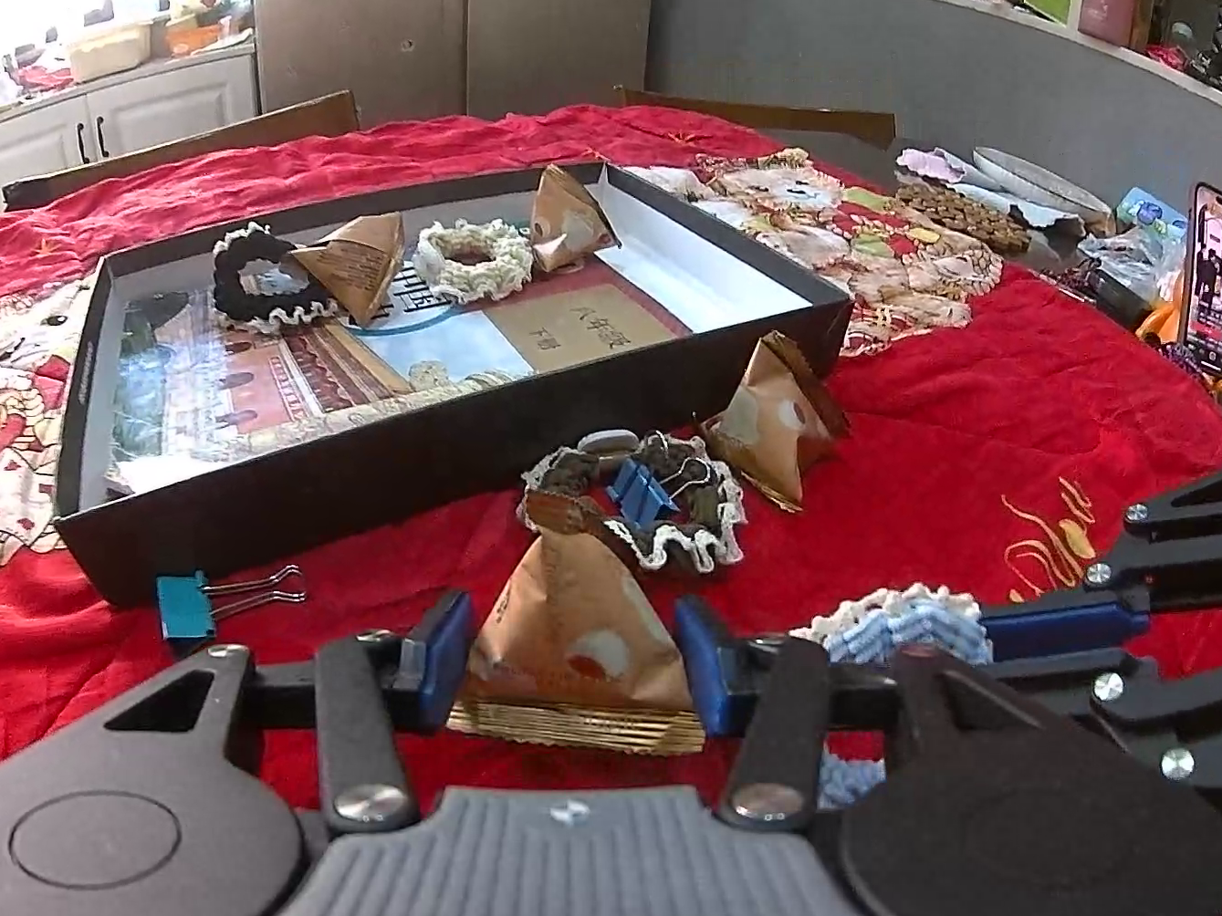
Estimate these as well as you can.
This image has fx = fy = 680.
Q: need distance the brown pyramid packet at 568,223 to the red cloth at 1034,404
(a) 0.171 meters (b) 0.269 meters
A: (b) 0.269 meters
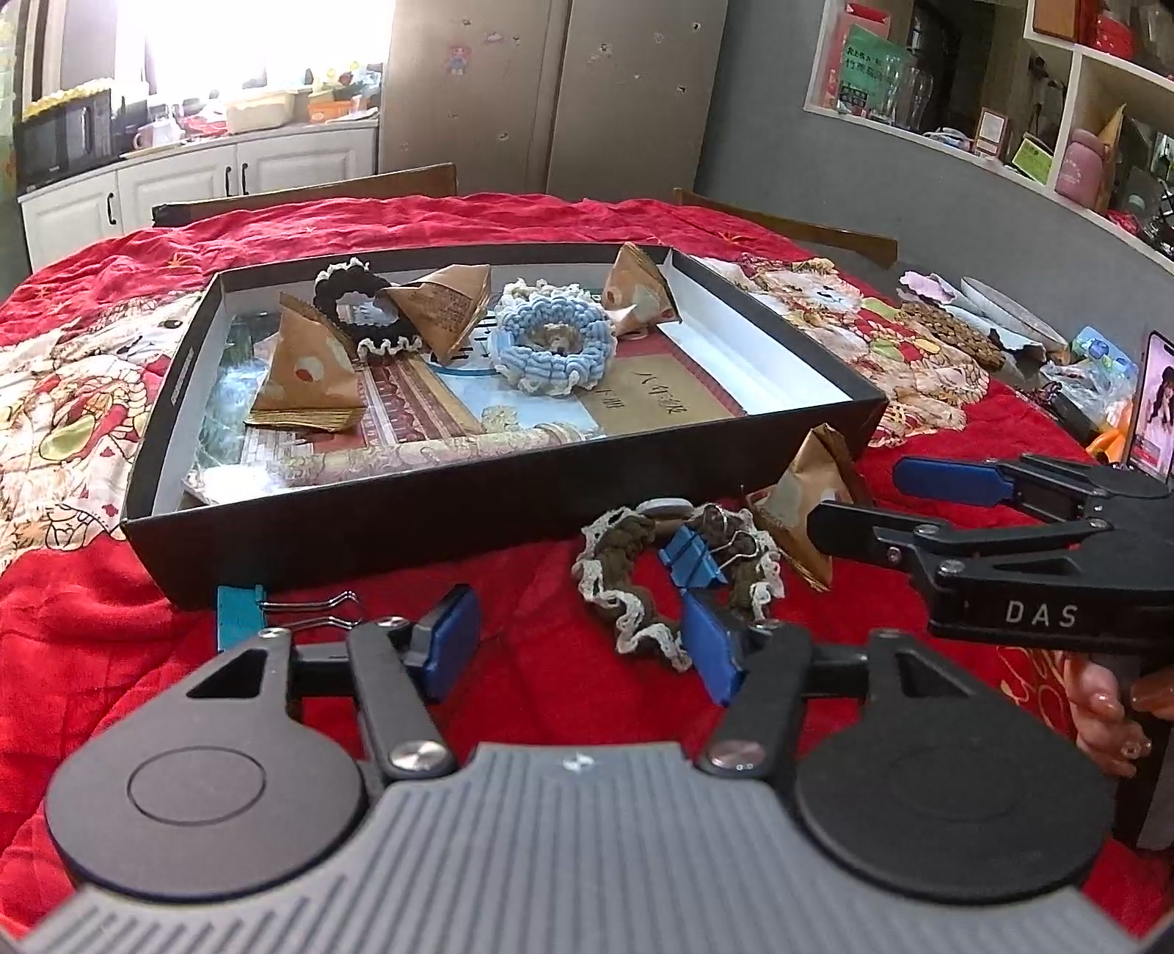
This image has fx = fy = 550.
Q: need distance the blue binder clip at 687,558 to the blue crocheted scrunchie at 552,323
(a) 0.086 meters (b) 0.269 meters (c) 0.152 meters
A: (c) 0.152 meters
